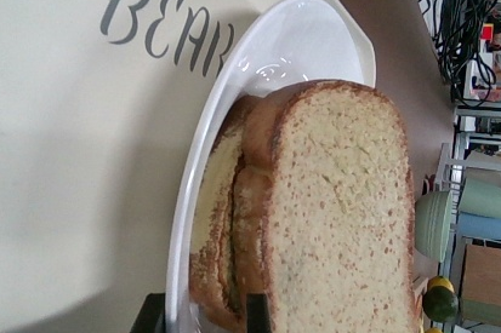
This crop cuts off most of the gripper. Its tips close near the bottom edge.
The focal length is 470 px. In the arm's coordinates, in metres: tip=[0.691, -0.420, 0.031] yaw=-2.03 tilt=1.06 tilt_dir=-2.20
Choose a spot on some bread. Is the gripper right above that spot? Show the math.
Bread: pixel (212, 269)
Going straight down, the gripper lands at: (188, 315)
Offset right in the image: about 0.012 m
Offset up in the image: about 0.014 m
Image right, in the arm's axes = (cos(yaw), sin(yaw)) = (cos(-2.03), sin(-2.03)) = (-0.443, -0.896)
Image up, in the arm's axes = (-sin(yaw), cos(yaw)) = (0.896, -0.443)
Move = offset right * image right + offset up * image up = 0.012 * (-0.443, -0.896) + 0.014 * (0.896, -0.443) = (0.007, -0.017) m
Goal = tip + move = (0.691, -0.420) + (0.007, -0.017) = (0.698, -0.437) m
Distance to move = sqrt(0.007^2 + (-0.017)^2) = 0.018 m
Lined up (within 0.02 m)? 0.018 < 0.02, so yes
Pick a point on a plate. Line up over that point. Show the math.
Plate: pixel (299, 41)
Going straight down, the gripper lands at: (188, 315)
Offset right in the image: about 0.099 m
Offset up in the image: about 0.093 m
Image right, in the arm's axes = (cos(yaw), sin(yaw)) = (cos(-2.03), sin(-2.03)) = (-0.443, -0.896)
Image up, in the arm's axes = (-sin(yaw), cos(yaw)) = (0.896, -0.443)
Move = offset right * image right + offset up * image up = 0.099 * (-0.443, -0.896) + 0.093 * (0.896, -0.443) = (0.039, -0.130) m
Goal = tip + move = (0.691, -0.420) + (0.039, -0.130) = (0.730, -0.550) m
Distance to move = sqrt(0.039^2 + (-0.130)^2) = 0.136 m
Lined up before moving (within 0.02 m)? 0.136 >= 0.02, so no
